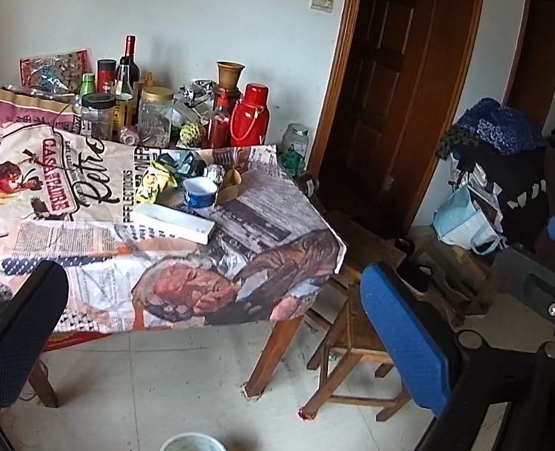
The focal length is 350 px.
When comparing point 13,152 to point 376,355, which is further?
point 376,355

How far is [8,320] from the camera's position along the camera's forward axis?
2.77 inches

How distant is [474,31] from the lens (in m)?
1.46

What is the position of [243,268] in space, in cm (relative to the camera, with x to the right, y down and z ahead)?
(-6.1, 8.2, 65.6)

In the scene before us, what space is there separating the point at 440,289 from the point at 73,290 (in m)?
1.79

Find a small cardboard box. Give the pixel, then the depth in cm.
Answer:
(231, 181), 82.2 cm

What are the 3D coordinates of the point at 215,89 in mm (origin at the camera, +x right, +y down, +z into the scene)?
(-181, -411, 997)

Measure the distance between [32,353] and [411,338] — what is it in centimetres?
10.8

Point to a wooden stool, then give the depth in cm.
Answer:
(349, 338), 92.4 cm

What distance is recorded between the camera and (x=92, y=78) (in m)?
0.89

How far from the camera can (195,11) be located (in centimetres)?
101.1

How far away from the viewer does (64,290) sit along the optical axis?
0.10 metres

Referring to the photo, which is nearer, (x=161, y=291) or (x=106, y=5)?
(x=161, y=291)

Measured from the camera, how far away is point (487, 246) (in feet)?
4.87

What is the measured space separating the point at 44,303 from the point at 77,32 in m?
1.19

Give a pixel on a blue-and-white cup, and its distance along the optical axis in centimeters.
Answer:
(200, 191), 73.2 centimeters

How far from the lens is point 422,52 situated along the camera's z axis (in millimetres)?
1765

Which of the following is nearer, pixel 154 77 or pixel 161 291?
pixel 161 291

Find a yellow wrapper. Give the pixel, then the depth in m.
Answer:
(152, 181), 0.698 m

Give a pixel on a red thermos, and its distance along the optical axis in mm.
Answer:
(251,122), 945 mm

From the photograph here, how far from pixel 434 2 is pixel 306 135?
4.026ft

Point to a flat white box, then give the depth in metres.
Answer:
[172, 223], 0.644 metres

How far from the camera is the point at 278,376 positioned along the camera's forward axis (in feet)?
4.16
